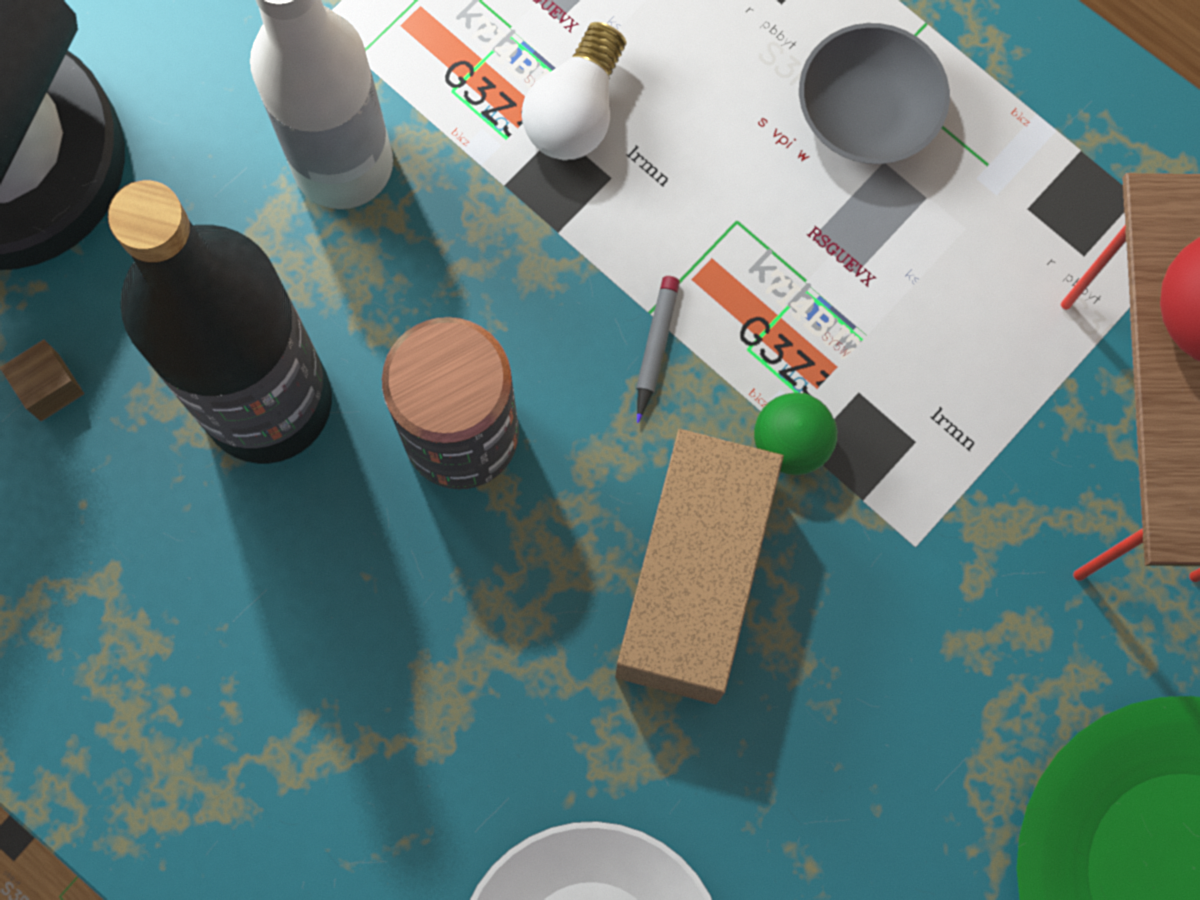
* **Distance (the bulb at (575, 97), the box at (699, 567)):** 281 millimetres
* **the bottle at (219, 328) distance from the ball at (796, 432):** 329 millimetres
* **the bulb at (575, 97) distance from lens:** 1050 millimetres
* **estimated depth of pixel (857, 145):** 1093 millimetres
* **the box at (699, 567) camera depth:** 972 millimetres
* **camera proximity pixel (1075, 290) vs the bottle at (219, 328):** the bottle at (219, 328)
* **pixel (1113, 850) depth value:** 1003 millimetres
